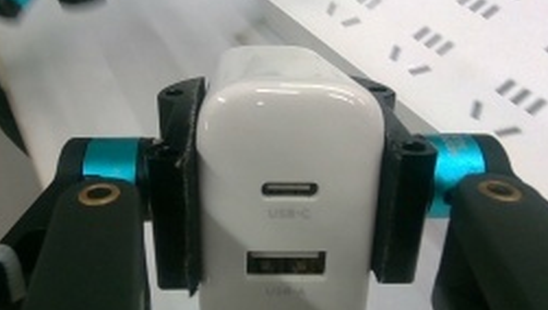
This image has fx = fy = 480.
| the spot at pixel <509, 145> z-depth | 17.4 centimeters |
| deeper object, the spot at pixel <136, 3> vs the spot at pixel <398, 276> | The spot at pixel <136, 3> |
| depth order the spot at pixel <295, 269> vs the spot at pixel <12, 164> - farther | The spot at pixel <12, 164> |
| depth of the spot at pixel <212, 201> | 8.9 centimeters |
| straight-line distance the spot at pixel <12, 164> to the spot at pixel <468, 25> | 130.5 centimeters |
